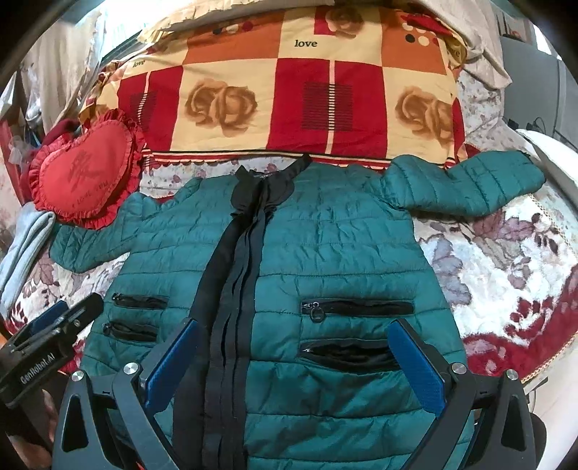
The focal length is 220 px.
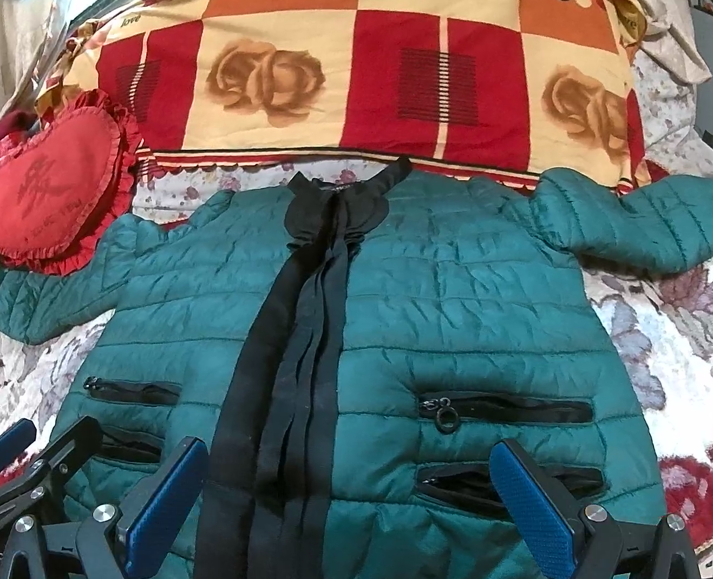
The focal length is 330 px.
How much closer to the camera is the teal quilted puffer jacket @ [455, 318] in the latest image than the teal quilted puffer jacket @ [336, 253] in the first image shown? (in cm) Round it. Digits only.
3
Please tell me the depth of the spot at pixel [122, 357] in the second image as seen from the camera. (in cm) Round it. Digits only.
23
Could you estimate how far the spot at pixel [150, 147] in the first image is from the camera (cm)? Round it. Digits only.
47
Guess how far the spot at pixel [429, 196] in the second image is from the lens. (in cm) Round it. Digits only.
40
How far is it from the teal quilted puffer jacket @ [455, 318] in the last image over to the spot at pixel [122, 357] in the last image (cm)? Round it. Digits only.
27
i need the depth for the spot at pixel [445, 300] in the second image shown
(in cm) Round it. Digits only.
23
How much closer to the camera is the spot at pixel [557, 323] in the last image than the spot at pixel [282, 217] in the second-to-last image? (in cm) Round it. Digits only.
11
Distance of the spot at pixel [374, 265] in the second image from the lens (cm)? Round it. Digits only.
27
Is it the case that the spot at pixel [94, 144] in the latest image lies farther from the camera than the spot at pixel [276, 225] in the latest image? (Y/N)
Y
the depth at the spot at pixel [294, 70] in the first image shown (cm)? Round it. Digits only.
40
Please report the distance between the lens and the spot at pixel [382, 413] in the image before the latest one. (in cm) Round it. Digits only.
14
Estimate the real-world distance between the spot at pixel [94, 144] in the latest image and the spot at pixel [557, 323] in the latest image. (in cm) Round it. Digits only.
74
